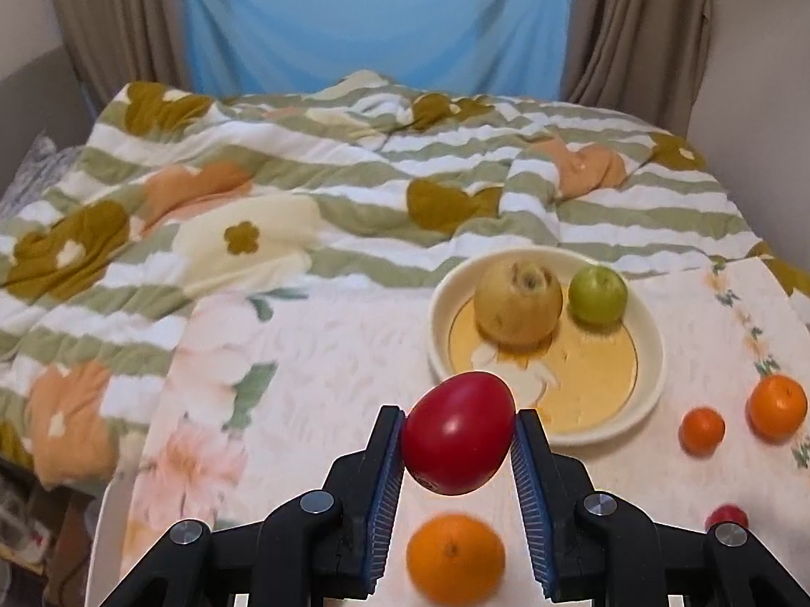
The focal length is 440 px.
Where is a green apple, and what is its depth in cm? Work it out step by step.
Location: (599, 294)
Edge pixels: (598, 265), (598, 326)
Size in pixels = 326 - 265 = 61 px
True size: about 5.2 cm
Distance from the camera = focal length * true size / size in pixels = 440 * 5.2 / 61 = 37.5 cm
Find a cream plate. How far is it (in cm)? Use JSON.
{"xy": [452, 294], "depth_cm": 37.9}
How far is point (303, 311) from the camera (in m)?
0.386
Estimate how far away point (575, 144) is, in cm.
104.6
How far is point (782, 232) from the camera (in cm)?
89.8
